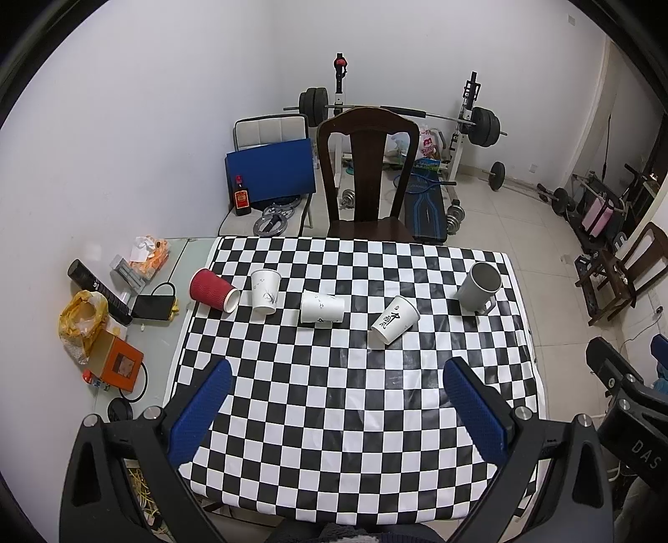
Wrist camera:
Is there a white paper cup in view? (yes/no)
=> yes
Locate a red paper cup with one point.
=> (214, 290)
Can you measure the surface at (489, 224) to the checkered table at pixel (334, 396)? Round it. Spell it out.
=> one hundred ninety-nine centimetres
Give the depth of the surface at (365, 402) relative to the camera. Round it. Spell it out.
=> forty-six centimetres
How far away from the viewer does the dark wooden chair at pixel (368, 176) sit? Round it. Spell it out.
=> one hundred four centimetres
